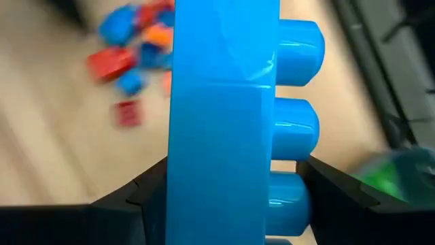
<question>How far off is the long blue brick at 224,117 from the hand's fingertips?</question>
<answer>4.0 cm</answer>
